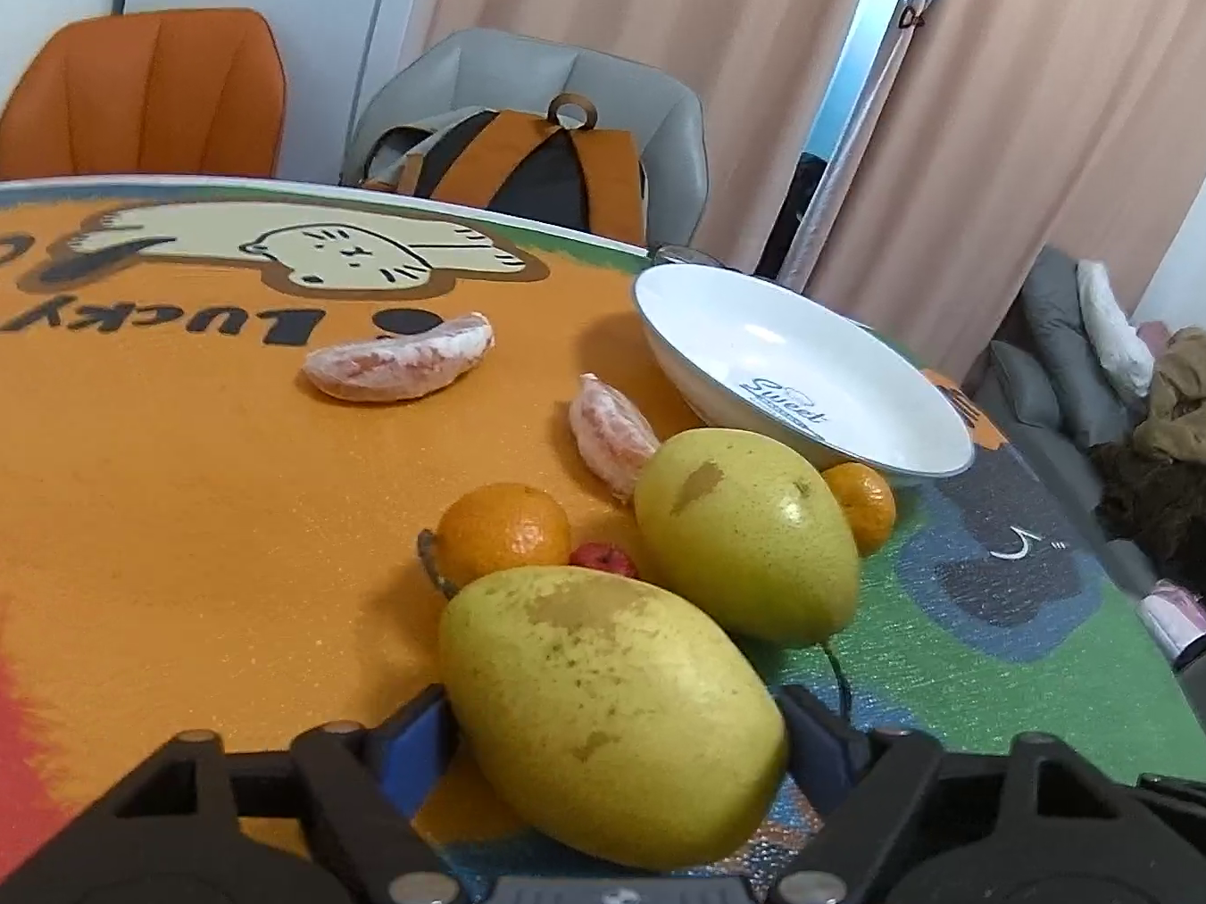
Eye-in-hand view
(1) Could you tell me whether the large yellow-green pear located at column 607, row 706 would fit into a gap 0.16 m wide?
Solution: yes
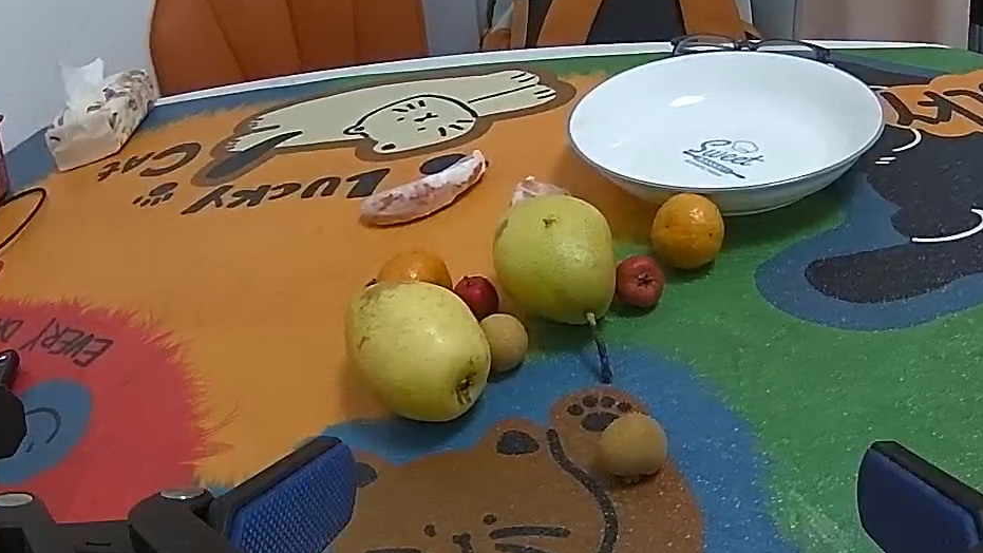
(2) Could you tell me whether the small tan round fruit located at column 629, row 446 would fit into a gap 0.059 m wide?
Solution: yes
